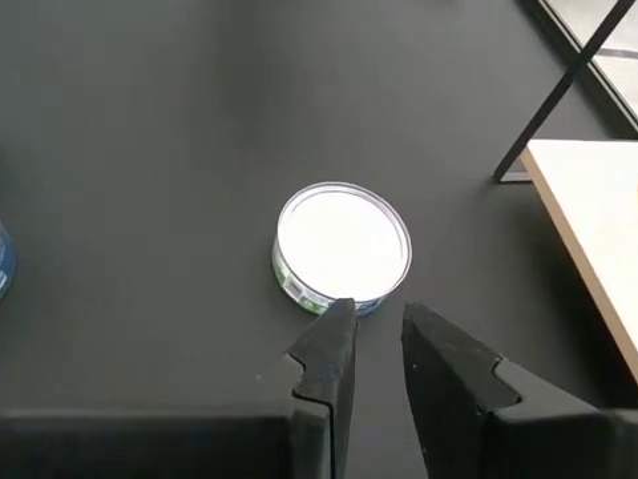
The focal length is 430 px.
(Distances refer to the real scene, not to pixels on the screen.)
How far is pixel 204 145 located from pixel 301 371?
0.279 meters

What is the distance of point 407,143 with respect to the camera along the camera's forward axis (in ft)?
1.220

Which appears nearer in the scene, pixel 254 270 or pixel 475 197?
pixel 254 270

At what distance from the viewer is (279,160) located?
0.329 metres

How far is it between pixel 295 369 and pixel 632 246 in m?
0.335

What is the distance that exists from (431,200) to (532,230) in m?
0.092

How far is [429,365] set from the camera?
0.080 meters

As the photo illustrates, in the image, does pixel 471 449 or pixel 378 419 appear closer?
pixel 471 449

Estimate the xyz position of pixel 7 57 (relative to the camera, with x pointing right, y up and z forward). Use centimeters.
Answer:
(-22.4, 13.0, 32.2)

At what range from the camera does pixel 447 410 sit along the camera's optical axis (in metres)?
0.072

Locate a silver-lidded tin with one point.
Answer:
(343, 249)

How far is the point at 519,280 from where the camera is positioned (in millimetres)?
322

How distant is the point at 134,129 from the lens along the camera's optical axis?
31.4 cm

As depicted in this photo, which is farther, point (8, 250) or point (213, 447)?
point (8, 250)

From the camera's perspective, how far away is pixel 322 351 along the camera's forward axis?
2.99 inches

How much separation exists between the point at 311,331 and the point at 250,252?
203 mm

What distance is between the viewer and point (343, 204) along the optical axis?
0.276m

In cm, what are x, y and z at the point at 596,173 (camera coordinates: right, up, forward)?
(22.7, 5.4, 33.9)
